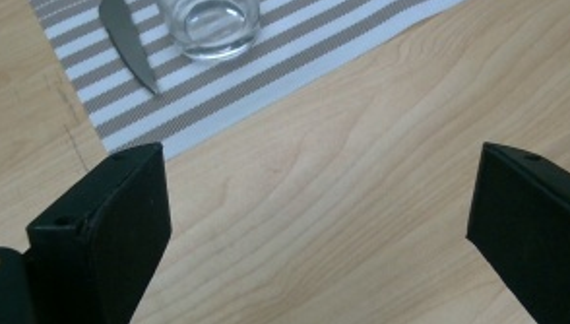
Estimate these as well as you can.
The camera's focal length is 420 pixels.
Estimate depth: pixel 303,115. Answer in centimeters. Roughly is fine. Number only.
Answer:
27
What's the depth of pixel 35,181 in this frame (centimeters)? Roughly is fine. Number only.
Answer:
26
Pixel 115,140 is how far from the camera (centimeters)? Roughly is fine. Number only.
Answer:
27
